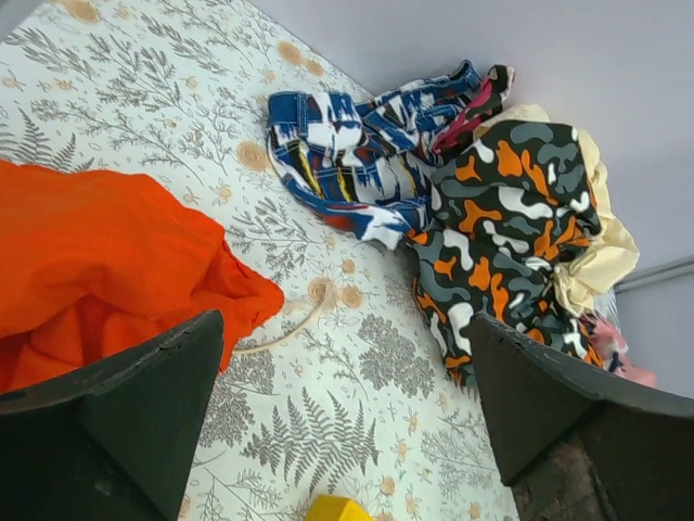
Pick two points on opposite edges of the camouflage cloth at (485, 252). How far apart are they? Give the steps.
Real size ≈ 21.5 cm
Edges: (420, 261), (590, 238)
Apparent size = sqrt((590 - 420)^2 + (261 - 238)^2) = 172 px
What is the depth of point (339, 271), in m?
0.516
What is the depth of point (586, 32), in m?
0.534
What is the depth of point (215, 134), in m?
0.479
